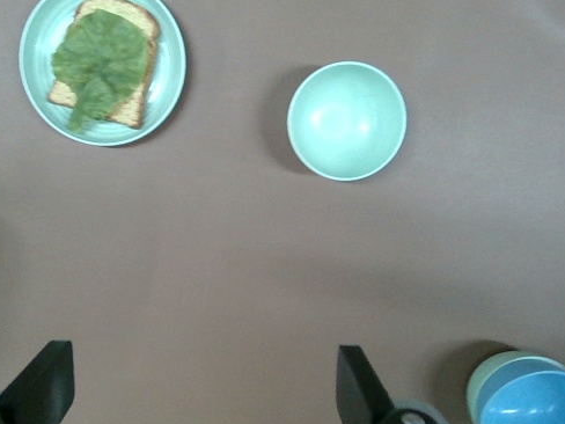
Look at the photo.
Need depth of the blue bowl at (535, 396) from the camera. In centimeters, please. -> 58 cm
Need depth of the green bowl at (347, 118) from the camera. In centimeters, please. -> 56 cm
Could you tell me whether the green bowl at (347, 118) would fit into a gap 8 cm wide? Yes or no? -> no
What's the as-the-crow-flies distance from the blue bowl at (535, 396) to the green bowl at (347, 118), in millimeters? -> 440 mm
